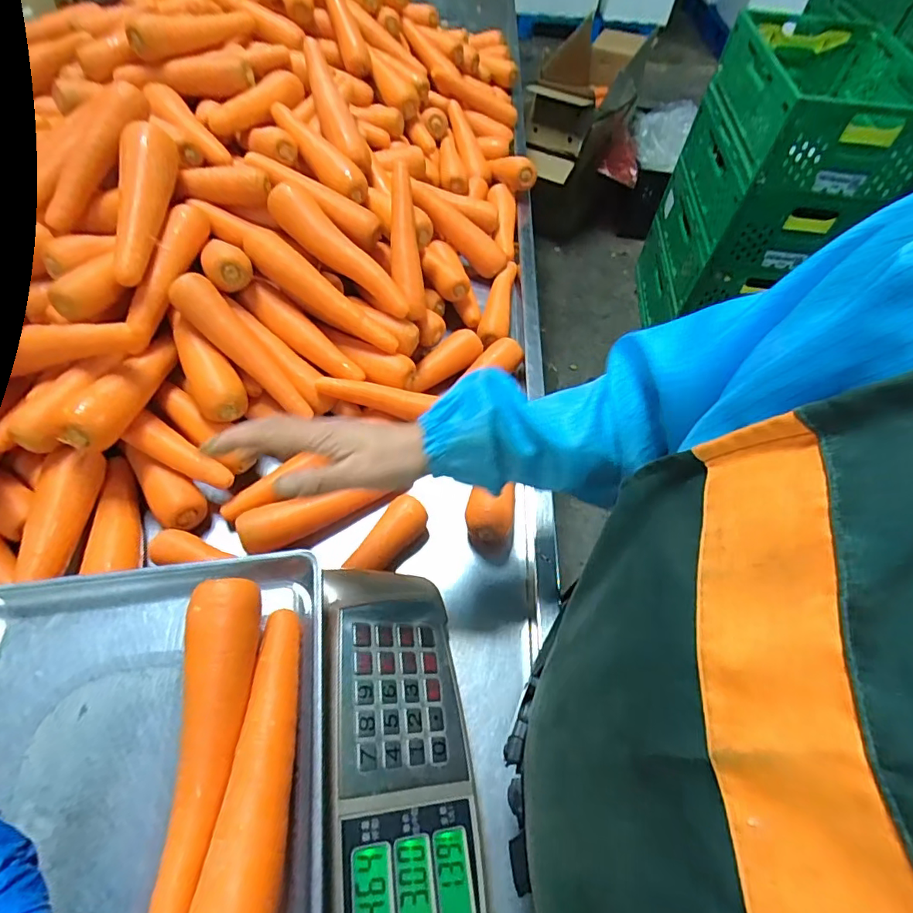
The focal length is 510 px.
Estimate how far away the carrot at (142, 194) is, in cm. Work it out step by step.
Opposite edges: (142, 121), (135, 287)
Physical size ~ 17.4 cm
Size in the image = sqrt((142 - 135)**2 + (287 - 121)**2) = 166 px
Depth = focal length * physical size / size in the image = 510 * 17.4 / 166 = 53.5 cm
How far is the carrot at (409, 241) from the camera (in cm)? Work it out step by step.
Opposite edges: (396, 162), (417, 322)
Physical size ~ 19.7 cm
Size in the image = sqrt((417 - 396)**2 + (322 - 162)**2) = 161 px
Depth = focal length * physical size / size in the image = 510 * 19.7 / 161 = 62.4 cm
